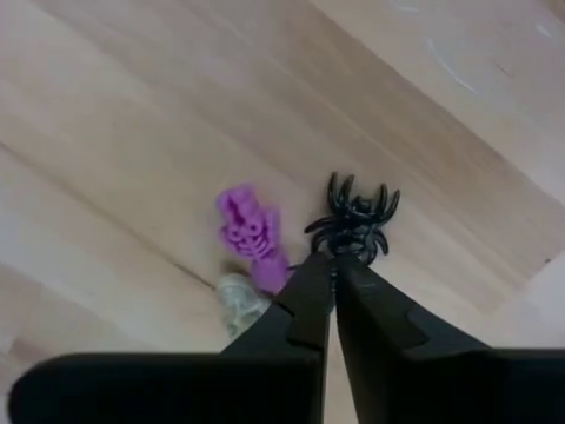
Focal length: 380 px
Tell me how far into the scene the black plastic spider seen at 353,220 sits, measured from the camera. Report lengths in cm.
12.0
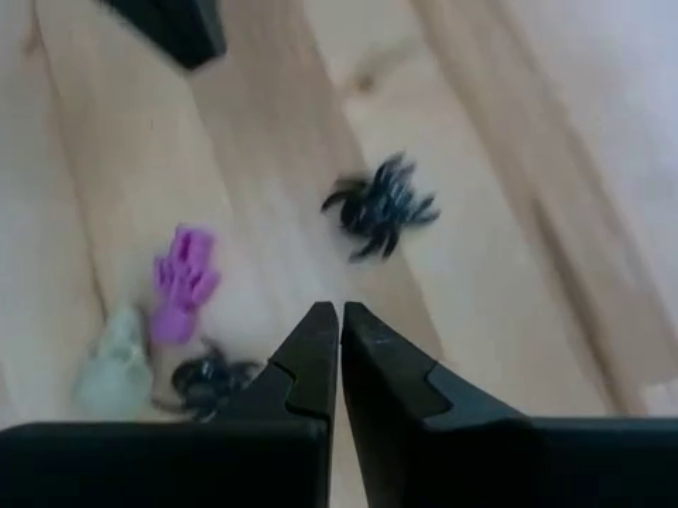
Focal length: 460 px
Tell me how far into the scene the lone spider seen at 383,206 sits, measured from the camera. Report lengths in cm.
13.5
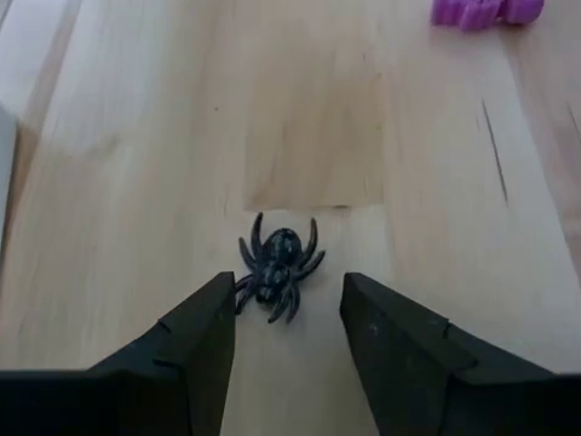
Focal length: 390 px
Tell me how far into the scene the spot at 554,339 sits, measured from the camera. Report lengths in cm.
10.2
